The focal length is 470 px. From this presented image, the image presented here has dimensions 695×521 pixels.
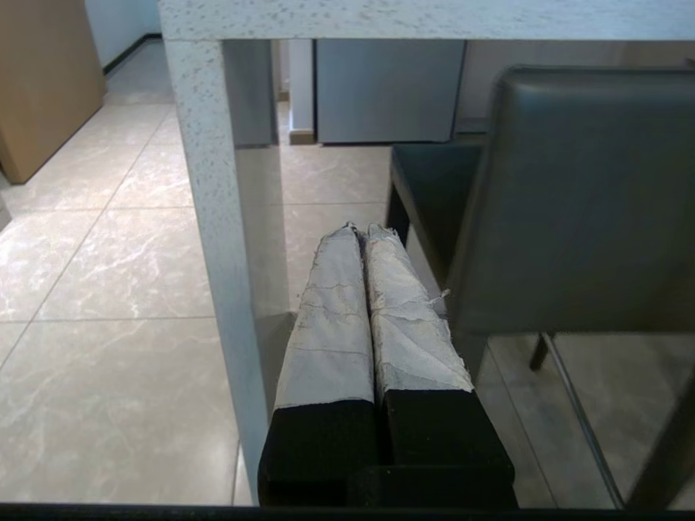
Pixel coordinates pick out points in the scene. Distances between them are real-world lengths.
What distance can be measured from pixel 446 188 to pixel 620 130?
12.74 inches

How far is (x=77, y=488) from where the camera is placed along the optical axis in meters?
0.840

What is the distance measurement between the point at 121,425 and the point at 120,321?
1.082 feet

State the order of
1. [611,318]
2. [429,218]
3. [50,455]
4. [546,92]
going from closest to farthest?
[546,92]
[611,318]
[429,218]
[50,455]

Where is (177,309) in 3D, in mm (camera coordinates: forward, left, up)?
(1239, 461, -132)

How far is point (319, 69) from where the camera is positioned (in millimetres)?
1932

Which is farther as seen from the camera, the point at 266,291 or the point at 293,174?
the point at 293,174

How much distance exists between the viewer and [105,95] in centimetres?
257.2

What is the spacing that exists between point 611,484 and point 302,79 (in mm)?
1788

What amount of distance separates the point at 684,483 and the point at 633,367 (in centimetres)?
53.9

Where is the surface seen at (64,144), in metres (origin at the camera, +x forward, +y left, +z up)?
(2.060, 1.301, 0.533)

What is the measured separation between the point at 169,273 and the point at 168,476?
0.645 m

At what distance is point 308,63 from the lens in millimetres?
1961

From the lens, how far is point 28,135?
1795mm

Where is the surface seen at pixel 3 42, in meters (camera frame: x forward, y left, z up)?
(1.657, 1.281, 0.814)

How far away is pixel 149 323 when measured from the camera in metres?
1.195

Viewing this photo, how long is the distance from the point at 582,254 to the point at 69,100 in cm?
238.5

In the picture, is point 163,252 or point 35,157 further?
point 35,157

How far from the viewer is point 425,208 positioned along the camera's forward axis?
0.642 metres

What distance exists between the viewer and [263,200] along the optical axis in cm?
54.1

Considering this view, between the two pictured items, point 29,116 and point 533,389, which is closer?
point 533,389

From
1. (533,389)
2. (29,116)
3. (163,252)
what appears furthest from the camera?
(29,116)

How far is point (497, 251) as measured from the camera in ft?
1.396
